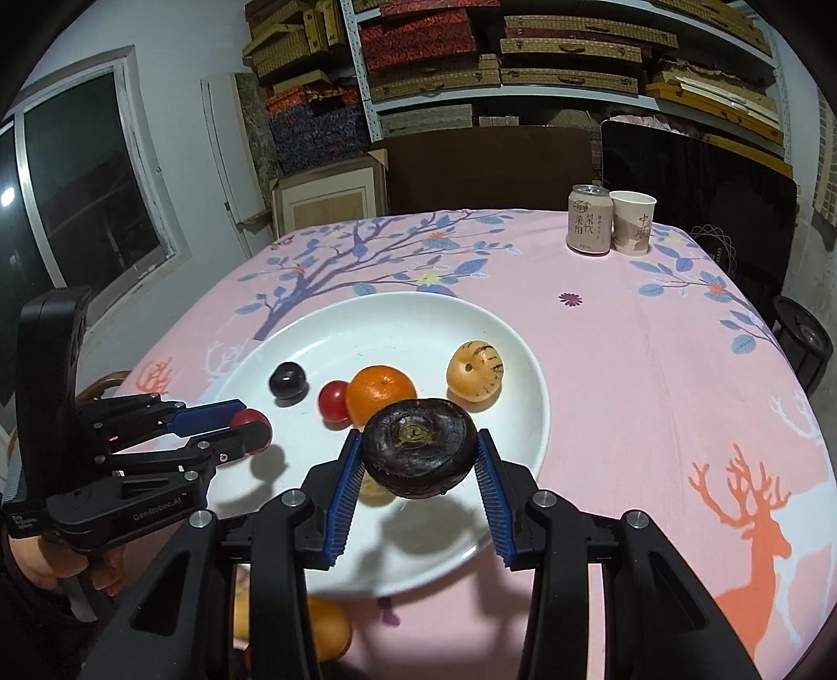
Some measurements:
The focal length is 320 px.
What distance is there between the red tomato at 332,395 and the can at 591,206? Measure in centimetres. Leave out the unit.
38.0
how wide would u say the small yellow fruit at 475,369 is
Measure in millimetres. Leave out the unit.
37
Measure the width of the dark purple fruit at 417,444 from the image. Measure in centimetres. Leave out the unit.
4.0
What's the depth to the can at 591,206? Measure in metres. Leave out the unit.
0.343
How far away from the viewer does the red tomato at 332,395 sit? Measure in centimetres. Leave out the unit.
22.2
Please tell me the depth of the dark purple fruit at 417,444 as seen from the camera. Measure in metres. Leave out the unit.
0.108
